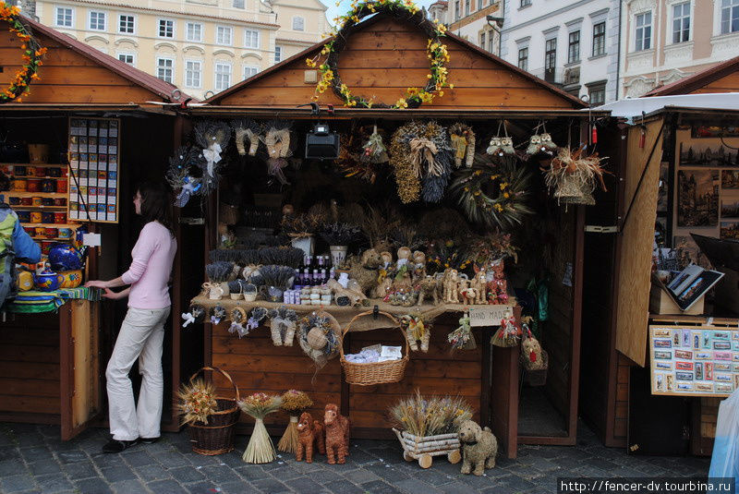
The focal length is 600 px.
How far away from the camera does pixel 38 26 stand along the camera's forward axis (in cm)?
552

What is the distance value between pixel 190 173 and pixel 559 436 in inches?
160

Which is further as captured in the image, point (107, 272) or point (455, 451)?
point (107, 272)

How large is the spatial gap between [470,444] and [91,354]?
11.3 ft

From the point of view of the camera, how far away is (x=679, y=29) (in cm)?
2309

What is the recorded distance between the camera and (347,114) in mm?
5102

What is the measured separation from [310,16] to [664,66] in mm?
34555

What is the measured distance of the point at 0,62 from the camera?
5.65m

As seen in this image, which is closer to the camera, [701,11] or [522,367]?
[522,367]

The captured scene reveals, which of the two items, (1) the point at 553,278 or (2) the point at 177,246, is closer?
(2) the point at 177,246

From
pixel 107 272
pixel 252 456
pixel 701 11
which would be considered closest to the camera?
pixel 252 456

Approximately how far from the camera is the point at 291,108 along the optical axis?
5.10 metres

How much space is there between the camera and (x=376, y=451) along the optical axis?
5.23 metres

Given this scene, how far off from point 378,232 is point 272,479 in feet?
8.13

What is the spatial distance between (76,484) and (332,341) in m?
2.17

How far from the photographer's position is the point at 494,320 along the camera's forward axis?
4973mm

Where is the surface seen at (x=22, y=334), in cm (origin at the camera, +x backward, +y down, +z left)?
(-578, 84, 332)

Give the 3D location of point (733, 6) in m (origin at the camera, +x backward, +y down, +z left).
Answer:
(-21.12, -8.43, -12.74)

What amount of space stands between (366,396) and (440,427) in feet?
2.65

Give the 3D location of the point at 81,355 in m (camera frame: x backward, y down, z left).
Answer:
(-5.29, 0.95, 2.52)

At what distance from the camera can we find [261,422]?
5.04 m

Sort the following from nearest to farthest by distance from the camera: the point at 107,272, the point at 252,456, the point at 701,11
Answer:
the point at 252,456 → the point at 107,272 → the point at 701,11

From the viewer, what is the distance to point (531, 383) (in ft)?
19.4
